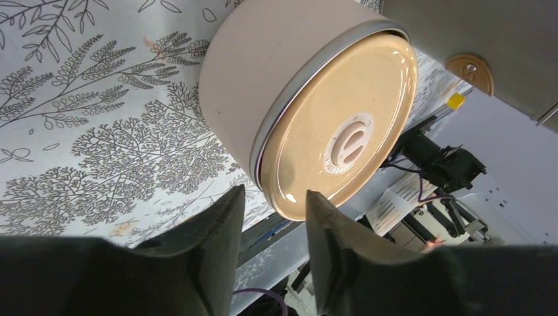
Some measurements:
gripper approach distance the cream lid (centimeters)	2.8
L/R of the cream lid w.r.t. gripper	right
